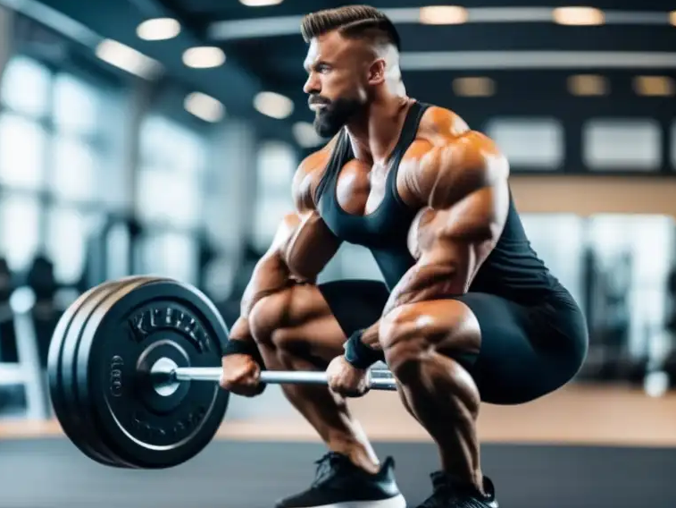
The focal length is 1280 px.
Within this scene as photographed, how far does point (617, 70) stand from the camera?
10731mm

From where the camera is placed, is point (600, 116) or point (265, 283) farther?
point (600, 116)

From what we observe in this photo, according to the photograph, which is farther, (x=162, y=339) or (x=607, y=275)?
(x=607, y=275)

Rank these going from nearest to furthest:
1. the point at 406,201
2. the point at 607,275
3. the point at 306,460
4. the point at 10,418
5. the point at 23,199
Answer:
the point at 406,201 < the point at 306,460 < the point at 10,418 < the point at 23,199 < the point at 607,275

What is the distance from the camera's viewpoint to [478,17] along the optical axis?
889cm

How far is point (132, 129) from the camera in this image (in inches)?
460

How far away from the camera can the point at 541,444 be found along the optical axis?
5637 millimetres

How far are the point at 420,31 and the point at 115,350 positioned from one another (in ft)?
23.1

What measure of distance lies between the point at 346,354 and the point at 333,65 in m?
0.57

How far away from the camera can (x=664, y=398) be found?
1074cm

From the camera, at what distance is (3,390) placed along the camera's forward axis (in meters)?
9.02

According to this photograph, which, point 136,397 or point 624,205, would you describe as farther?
point 624,205

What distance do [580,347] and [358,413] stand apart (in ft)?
19.1

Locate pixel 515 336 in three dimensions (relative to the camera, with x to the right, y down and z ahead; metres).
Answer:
(0.33, 0.15, 2.41)

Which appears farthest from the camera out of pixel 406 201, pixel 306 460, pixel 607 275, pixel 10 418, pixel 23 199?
pixel 607 275

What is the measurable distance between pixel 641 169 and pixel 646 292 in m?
1.30

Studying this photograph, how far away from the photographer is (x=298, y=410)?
9.21ft

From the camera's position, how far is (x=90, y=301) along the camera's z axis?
2.59 m

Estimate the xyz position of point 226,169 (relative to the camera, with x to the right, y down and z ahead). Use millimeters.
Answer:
(-1279, -967, 14656)

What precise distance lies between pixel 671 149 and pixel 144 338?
11.8 metres

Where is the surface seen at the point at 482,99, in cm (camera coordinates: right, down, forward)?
(145, -154, 1288)

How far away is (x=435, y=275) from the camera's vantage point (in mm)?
2299

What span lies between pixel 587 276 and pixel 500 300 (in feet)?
36.2
